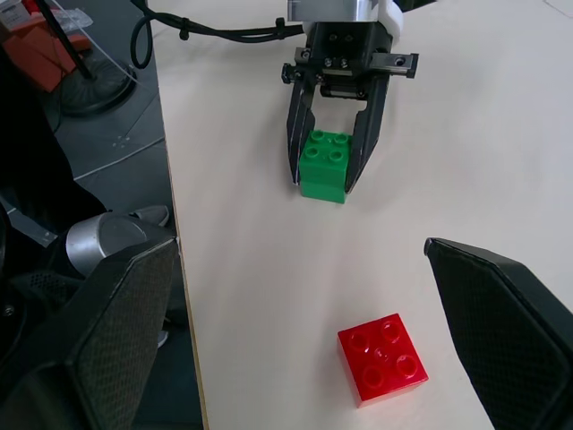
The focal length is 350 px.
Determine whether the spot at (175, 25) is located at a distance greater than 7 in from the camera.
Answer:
yes
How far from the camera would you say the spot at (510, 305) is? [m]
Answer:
0.066 m
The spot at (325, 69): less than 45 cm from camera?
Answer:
yes
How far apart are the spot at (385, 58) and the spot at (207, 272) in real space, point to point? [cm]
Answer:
17.6 cm
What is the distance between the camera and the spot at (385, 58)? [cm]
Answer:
22.0 cm
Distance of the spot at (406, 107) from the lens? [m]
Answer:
0.285 m
